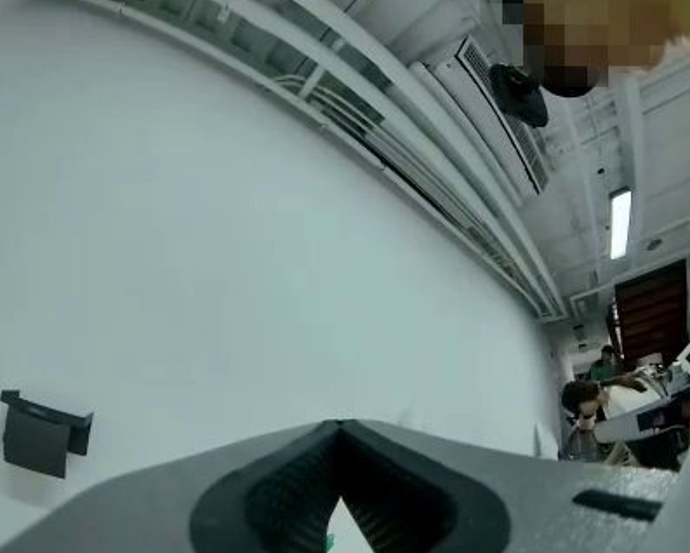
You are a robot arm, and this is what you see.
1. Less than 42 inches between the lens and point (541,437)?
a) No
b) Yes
a
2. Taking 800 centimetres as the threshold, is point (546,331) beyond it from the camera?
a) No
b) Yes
a
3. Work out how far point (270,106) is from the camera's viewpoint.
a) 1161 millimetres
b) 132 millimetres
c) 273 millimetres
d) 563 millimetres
a
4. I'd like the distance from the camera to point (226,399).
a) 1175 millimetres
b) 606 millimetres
b
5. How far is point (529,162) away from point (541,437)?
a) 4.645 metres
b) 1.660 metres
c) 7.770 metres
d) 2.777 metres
d
